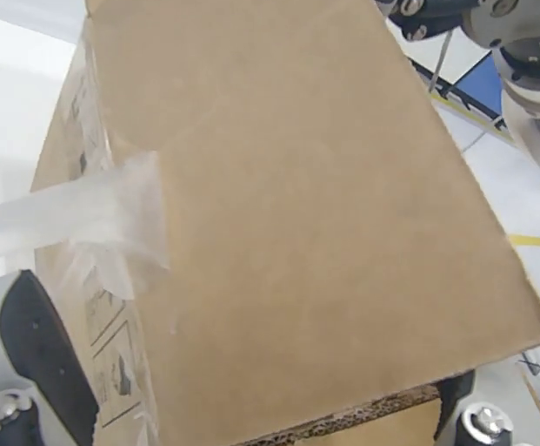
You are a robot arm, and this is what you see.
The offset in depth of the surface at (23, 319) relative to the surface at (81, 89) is -13.5 centimetres.
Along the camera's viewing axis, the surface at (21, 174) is 33.7 centimetres out.
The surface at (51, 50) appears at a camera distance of 43.8 centimetres.
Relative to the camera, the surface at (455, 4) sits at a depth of 17.3 centimetres.
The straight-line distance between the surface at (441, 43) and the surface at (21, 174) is 372.9 centimetres.
